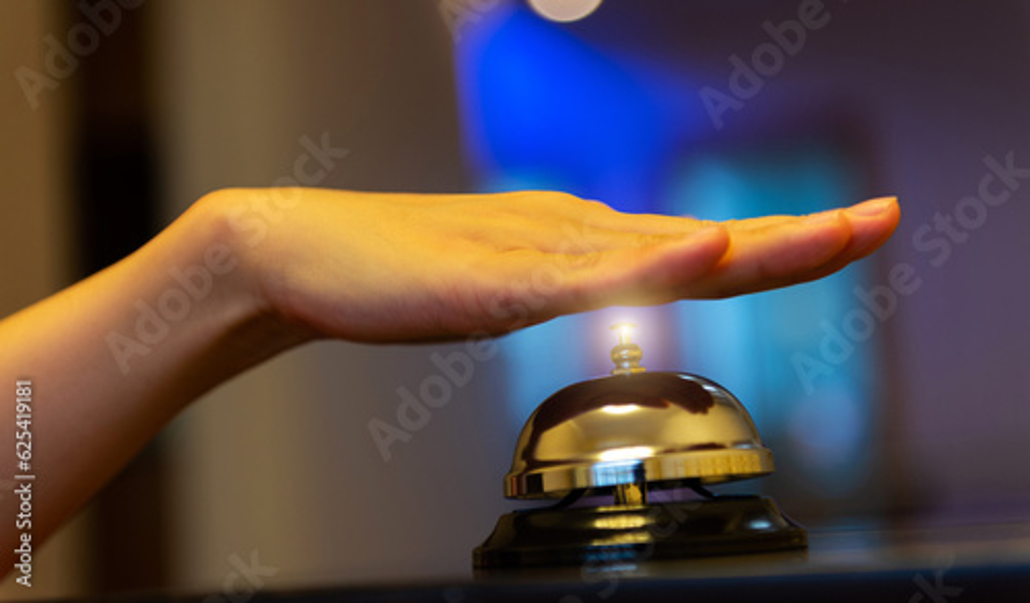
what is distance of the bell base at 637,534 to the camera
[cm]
Close to 39.8 centimetres.
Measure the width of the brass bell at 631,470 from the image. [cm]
Something like 7.2 centimetres.
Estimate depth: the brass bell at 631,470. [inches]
Approximately 16.3 inches.
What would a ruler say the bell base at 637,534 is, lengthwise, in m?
0.085 metres, roughly.
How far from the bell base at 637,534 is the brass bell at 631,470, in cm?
About 2.2 centimetres, straight-line.
